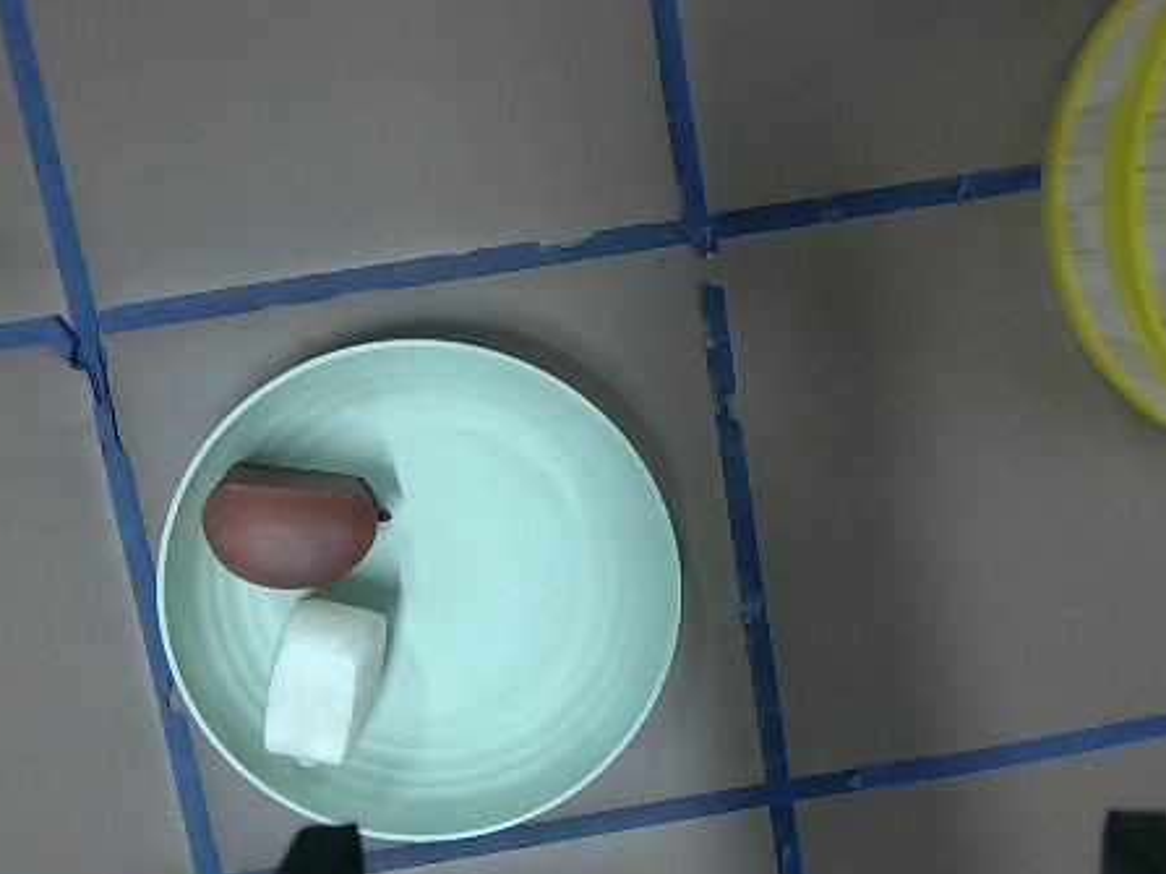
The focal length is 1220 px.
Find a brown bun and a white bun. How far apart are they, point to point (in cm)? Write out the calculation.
Brown bun: pixel (290, 528), depth ≈ 45.0 cm
White bun: pixel (327, 679), depth ≈ 45.1 cm
Difference in the image plane ≈ 5.8 cm
Depth difference = 45.1 - 45.0 = 0.1 cm
Straight-line distance = √(difference in the image plane² + depth difference²) = √(5.8² + 0.1²) = 5.8 cm
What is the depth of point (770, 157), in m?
0.478
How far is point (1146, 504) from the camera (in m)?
0.517
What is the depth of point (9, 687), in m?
0.502
